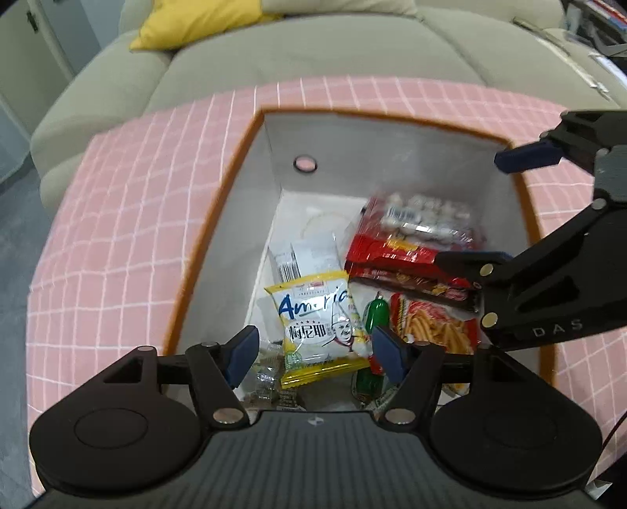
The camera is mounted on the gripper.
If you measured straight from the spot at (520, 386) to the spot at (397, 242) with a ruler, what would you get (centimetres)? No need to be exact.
19 cm
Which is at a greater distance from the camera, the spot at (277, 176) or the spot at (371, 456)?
the spot at (277, 176)
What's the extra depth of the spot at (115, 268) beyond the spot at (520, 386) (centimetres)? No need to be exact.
23 cm
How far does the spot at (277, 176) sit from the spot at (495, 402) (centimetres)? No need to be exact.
27 cm
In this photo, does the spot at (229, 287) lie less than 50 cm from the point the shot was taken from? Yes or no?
yes
